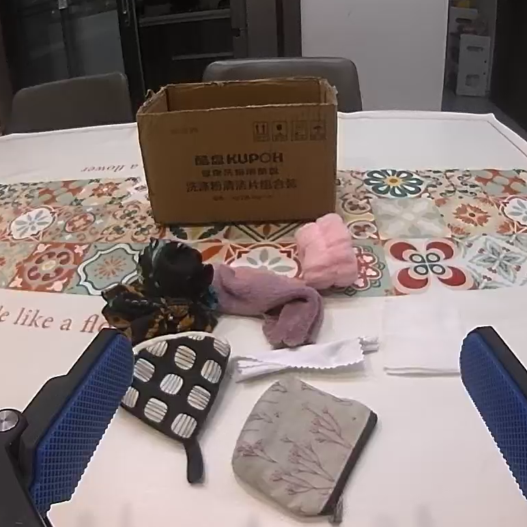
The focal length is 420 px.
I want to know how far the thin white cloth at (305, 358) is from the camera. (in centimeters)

Close to 33.7cm.

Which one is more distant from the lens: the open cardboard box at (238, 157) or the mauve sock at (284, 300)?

My answer is the open cardboard box.

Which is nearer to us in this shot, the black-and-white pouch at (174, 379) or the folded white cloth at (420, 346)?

The black-and-white pouch sits closer.

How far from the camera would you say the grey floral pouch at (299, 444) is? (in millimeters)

261mm, roughly.

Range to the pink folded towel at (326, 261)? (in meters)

Maybe 0.402m.

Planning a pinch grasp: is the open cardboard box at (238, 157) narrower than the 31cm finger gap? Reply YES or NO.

YES

